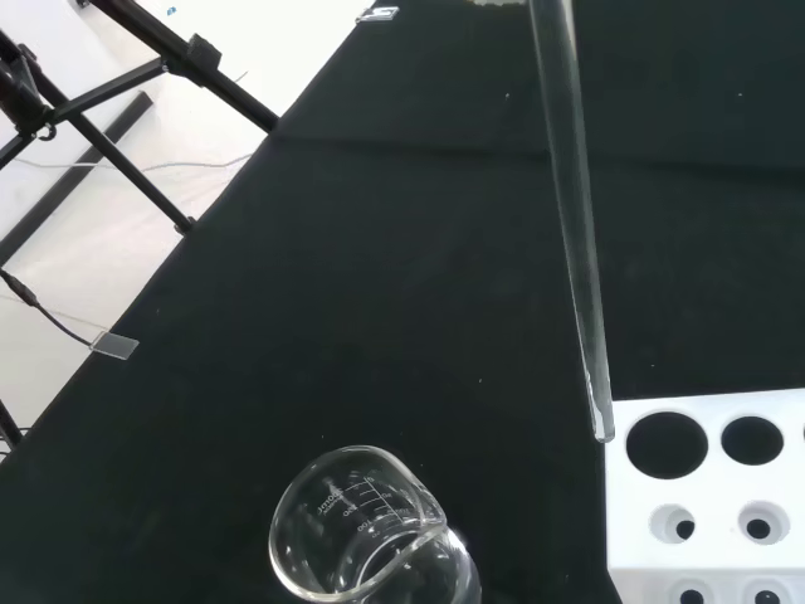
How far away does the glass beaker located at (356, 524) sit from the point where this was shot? 14.9 inches
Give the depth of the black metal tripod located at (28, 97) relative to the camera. 29.8 inches
